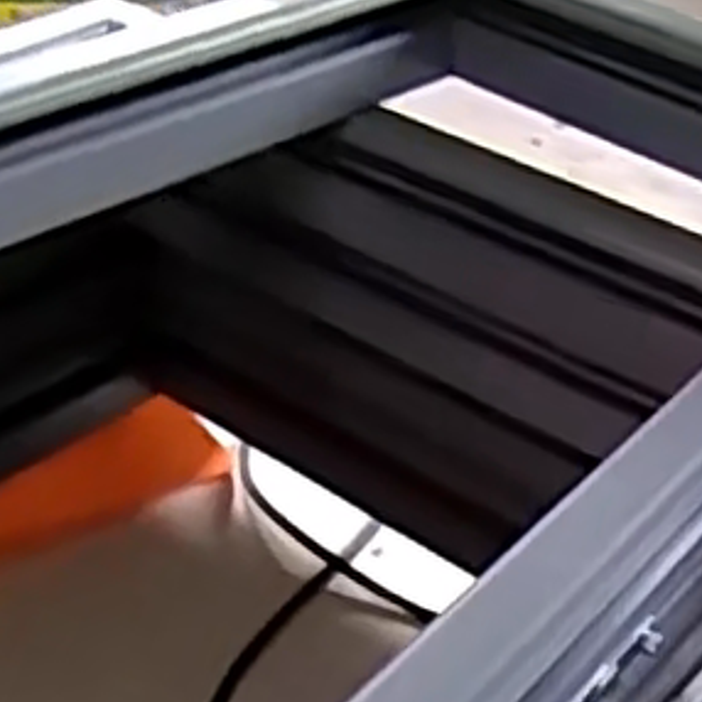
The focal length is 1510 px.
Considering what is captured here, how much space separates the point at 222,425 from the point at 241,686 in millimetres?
226

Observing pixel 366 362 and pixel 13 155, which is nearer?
pixel 13 155

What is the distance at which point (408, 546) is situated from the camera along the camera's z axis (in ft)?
3.482

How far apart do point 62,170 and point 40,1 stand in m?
1.125

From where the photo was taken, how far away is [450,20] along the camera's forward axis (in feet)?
2.989

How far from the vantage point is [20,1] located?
180.1 centimetres

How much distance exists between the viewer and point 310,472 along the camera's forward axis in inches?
42.17

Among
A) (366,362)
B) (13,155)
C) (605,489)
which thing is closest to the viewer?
(605,489)

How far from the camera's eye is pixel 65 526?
1055 mm

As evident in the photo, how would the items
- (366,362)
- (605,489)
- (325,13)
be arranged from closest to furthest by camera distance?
(605,489) → (325,13) → (366,362)

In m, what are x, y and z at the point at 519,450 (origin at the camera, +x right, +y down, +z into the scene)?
(0.103, 0.061, 0.919)

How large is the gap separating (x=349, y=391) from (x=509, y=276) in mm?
187

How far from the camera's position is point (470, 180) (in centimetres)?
84.6

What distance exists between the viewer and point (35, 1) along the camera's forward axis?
1.801 meters

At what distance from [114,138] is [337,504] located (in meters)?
0.387

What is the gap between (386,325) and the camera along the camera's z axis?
0.941 meters

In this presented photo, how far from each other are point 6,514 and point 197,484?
0.152 m

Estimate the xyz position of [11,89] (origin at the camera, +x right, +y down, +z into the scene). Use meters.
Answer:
(-0.155, -0.119, 0.705)

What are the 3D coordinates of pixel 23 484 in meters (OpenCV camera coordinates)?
(-0.227, 0.094, 1.054)

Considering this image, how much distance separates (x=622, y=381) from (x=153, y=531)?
39.8 cm

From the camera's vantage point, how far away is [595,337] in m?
0.844

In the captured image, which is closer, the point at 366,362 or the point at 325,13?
the point at 325,13
